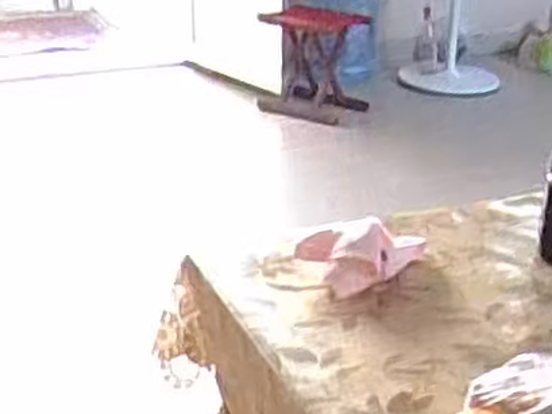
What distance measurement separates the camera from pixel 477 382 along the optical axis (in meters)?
0.91

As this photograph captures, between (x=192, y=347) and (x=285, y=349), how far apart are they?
271 mm

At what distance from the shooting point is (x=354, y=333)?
1.07 m

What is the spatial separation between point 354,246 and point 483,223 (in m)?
0.27

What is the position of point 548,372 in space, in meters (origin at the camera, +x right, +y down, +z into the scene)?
(0.253, 0.154, 0.854)

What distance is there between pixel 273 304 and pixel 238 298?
0.152 feet

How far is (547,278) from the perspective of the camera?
3.869 feet

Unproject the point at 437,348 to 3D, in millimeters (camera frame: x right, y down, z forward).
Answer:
(184, 161, 1055)

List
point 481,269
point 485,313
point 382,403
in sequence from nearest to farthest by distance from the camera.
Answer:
point 382,403 → point 485,313 → point 481,269

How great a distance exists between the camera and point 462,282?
3.891 ft

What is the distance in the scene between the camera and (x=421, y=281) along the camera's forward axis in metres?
1.18

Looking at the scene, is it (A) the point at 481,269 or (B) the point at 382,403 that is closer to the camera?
(B) the point at 382,403

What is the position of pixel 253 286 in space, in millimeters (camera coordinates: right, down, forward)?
(-28, 99, 1175)

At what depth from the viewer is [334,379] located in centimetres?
98.5

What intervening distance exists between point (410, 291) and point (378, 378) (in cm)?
19.5

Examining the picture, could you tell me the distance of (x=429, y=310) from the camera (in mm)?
1121

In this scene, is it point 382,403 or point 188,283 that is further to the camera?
point 188,283

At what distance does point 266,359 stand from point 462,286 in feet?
0.95

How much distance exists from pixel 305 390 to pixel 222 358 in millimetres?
246

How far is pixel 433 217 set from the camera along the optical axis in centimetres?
135.8

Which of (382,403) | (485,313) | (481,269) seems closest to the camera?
(382,403)

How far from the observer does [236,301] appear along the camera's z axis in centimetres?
113.9
